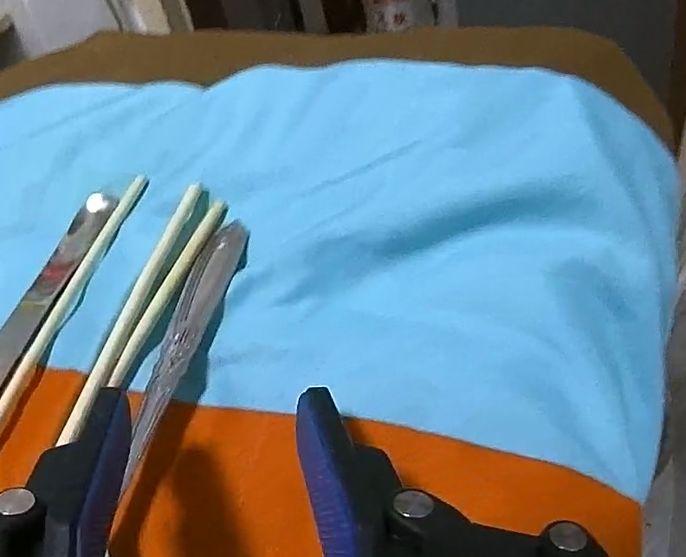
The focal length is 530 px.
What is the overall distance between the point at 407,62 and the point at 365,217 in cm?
7.6

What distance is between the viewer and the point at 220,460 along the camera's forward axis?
13.5 cm

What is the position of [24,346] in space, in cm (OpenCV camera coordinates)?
(-11.0, 2.5, 16.2)

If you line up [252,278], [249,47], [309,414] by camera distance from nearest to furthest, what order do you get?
[309,414], [252,278], [249,47]

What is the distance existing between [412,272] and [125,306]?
3.63 inches

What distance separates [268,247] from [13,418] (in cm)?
10.4

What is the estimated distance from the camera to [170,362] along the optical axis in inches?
5.91

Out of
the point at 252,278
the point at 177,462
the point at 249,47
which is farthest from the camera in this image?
the point at 249,47

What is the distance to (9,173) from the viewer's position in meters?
0.223

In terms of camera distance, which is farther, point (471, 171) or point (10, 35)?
point (10, 35)

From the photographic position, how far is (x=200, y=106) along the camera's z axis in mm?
218

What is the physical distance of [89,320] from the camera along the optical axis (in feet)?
0.543

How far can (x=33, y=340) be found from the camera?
164 millimetres

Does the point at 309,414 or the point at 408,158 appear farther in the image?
the point at 408,158

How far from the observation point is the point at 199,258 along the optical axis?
0.571ft

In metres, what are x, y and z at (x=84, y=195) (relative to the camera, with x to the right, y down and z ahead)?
(-0.111, -0.037, 0.210)

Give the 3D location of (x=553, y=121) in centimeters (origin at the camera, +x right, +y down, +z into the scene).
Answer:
(7.8, -5.4, 17.5)

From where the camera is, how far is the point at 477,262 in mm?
161

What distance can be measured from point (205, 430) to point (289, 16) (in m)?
1.313

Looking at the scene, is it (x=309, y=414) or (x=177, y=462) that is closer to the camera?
(x=309, y=414)

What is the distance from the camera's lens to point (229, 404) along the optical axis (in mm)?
146

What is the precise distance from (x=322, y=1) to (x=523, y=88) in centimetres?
175.8

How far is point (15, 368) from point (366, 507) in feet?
0.452
